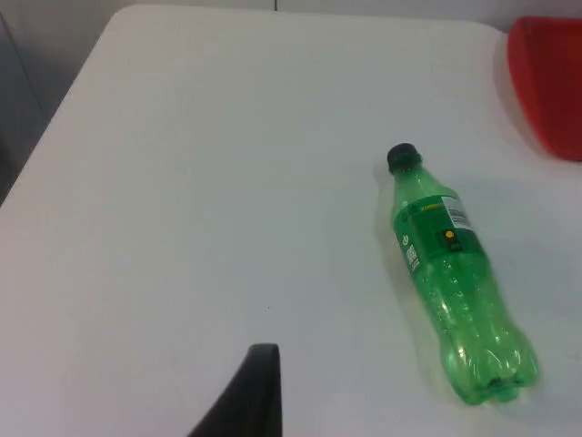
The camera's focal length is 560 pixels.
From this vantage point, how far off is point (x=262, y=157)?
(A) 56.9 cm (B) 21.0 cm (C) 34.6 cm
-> A
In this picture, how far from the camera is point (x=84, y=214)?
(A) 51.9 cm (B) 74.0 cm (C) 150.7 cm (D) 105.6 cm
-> A
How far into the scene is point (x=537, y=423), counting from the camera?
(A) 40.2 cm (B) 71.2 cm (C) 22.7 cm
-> A
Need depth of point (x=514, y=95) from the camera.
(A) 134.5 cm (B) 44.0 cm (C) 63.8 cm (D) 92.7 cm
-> C
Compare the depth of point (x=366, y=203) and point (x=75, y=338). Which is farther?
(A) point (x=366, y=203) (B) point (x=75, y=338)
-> A
